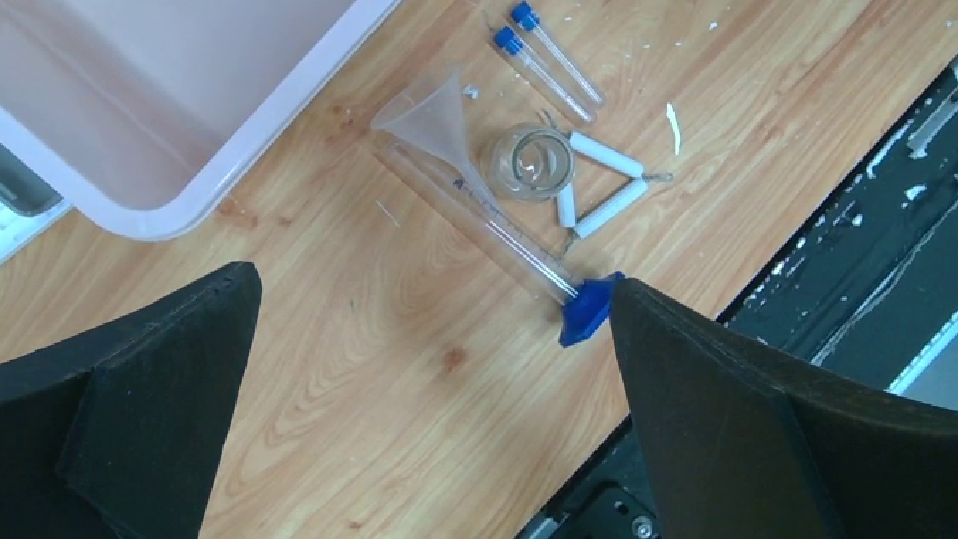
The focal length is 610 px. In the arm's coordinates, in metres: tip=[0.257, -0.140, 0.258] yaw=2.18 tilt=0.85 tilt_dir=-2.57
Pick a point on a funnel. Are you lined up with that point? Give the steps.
Funnel: pixel (421, 117)
Where the gripper would land if lowered vertically: (419, 226)
Offset right in the picture ≈ -0.001 m
Offset up in the picture ≈ 0.064 m
Picture right, in the arm's axes = (cos(yaw), sin(yaw)) = (cos(2.18), sin(2.18)) = (-0.572, 0.820)
Picture up, in the arm's axes = (-sin(yaw), cos(yaw)) = (-0.820, -0.572)
Move = offset right * picture right + offset up * picture up = -0.001 * (-0.572, 0.820) + 0.064 * (-0.820, -0.572) = (-0.052, -0.037) m
Target = tip + move = (0.257, -0.140) + (-0.052, -0.037) = (0.205, -0.177) m
Length of the move = sqrt((-0.052)^2 + (-0.037)^2) = 0.064 m
Lined up (within 0.02 m)? 0.064 >= 0.02, so no
